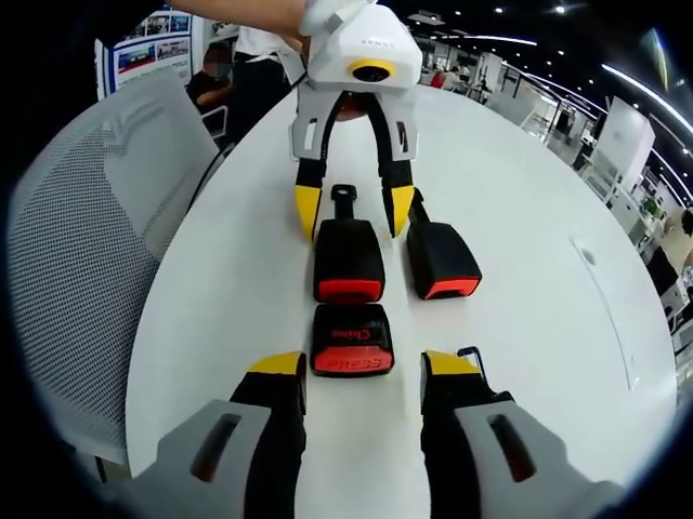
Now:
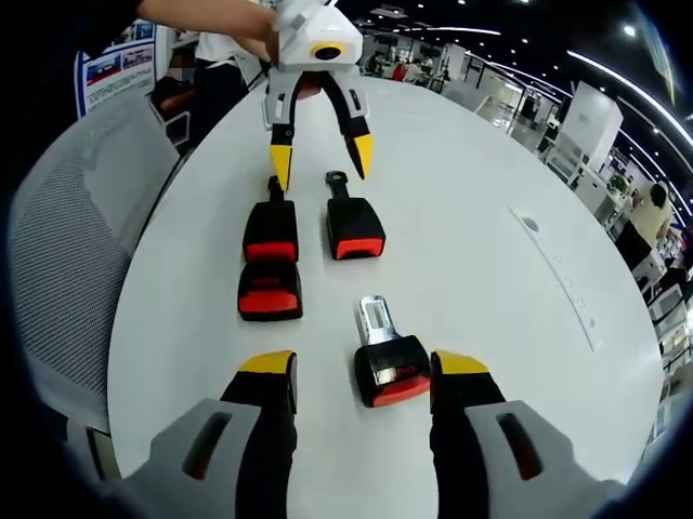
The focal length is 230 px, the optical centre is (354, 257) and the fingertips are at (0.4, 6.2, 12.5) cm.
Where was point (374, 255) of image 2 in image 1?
[462, 295]
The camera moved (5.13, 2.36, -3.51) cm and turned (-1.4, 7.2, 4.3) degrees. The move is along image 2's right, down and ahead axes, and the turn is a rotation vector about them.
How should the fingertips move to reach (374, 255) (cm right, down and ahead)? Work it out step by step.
Match in image 1: (462, 295)
Lens distortion: too large to triangulate
Estimated depth ~ 22.2 cm
Right of the camera = (x - centre x) * depth / focal length = (374 - 354) * 22.2 / 230 = 1.9 cm
Down from the camera = (y - centre y) * depth / focal length = (255 - 257) * 22.2 / 230 = -0.2 cm
From the fingertips = (right, down, depth) - fingertips = (1.9, -0.2, 22.2) - (0.4, 6.2, 12.5) = (1.5, -6.4, 9.7) cm
Would the fingertips close on that exact spot? no
